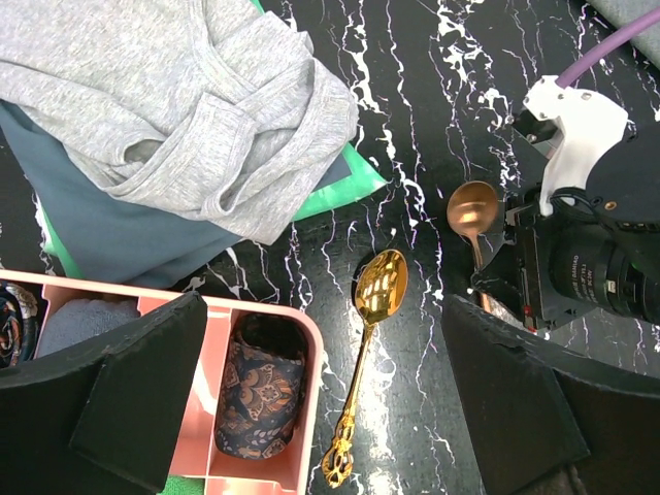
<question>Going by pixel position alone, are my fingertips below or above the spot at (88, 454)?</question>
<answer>above</answer>
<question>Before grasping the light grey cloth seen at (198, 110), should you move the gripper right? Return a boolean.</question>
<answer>false</answer>
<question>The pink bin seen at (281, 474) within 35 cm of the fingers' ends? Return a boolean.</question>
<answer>true</answer>
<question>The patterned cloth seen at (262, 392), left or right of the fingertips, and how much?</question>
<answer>left by 4.1 cm</answer>
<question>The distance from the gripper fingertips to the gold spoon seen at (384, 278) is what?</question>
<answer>about 18.8 cm</answer>
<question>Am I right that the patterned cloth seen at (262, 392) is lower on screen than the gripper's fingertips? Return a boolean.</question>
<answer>true</answer>
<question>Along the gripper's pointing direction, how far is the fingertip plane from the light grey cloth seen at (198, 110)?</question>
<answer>about 19.1 cm</answer>
